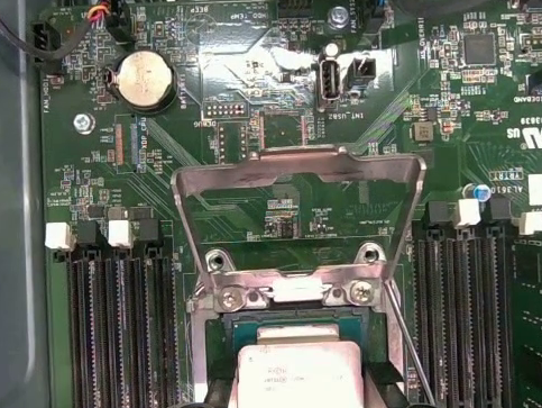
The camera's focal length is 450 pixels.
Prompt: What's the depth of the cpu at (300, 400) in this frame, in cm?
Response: approximately 15.2 cm

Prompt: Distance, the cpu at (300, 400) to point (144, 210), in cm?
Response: approximately 8.7 cm

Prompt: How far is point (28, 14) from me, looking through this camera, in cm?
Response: approximately 16.1 cm

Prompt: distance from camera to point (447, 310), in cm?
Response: approximately 15.9 cm

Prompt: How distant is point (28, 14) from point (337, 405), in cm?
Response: approximately 17.7 cm

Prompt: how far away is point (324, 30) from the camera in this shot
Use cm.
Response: approximately 16.4 cm

